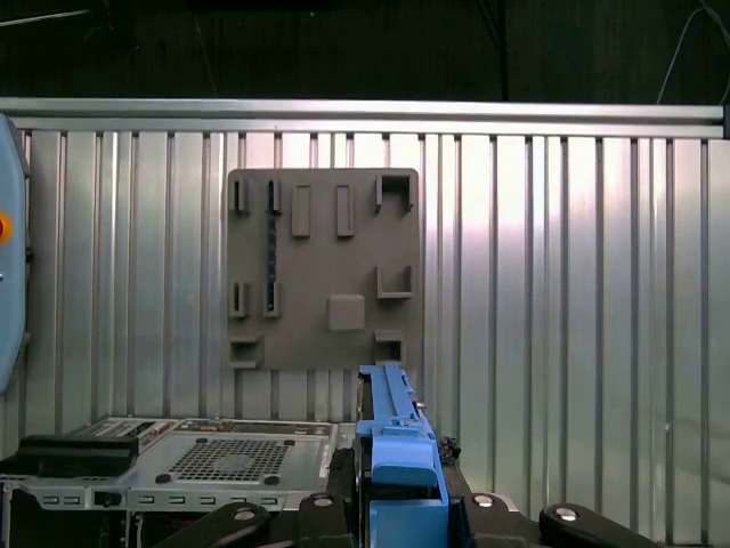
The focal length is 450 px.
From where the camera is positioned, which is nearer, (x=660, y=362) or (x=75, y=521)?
(x=75, y=521)

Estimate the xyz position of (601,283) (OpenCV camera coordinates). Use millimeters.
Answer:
(262, 5, 496)

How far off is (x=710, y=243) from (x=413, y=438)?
526mm

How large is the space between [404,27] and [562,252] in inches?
41.44

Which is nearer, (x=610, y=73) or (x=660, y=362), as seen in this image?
(x=660, y=362)

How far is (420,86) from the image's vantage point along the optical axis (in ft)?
4.204

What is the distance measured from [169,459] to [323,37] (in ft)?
4.091

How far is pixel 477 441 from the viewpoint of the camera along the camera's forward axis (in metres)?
0.492

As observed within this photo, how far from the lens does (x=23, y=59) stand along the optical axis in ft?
4.240

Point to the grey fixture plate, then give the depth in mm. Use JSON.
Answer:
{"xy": [318, 268], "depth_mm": 482}

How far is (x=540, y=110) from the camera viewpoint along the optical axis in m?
0.497

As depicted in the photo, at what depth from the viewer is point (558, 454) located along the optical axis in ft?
1.619

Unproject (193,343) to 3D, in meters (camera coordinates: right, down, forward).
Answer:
(-0.187, 0.070, 0.490)

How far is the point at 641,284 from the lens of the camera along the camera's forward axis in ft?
1.630

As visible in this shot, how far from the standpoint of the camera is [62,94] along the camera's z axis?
1297 millimetres

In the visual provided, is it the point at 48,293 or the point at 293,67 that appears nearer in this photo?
the point at 48,293

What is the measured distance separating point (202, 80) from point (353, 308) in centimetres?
121.2

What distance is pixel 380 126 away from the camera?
495mm
